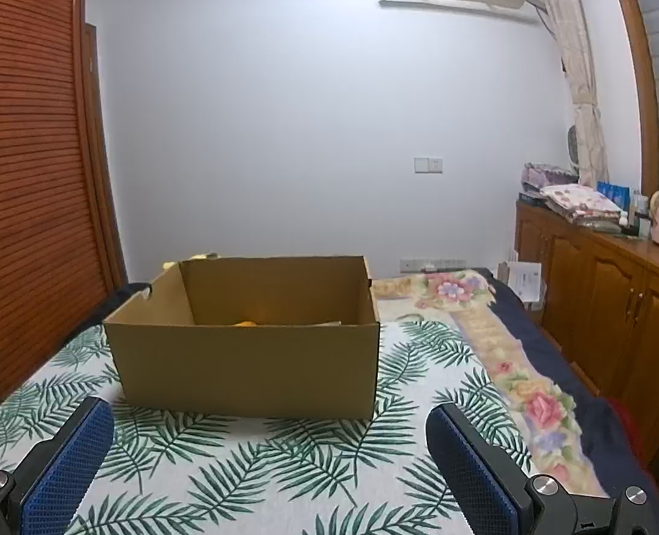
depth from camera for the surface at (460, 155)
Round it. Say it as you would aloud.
Two hundred nine centimetres.
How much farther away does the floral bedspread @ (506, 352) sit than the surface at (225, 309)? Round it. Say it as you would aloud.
Thirty-nine centimetres.
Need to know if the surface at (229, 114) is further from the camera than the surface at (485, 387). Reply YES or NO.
YES.
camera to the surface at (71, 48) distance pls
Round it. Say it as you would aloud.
Ninety-five centimetres.
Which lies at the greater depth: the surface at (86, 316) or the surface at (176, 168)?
The surface at (176, 168).
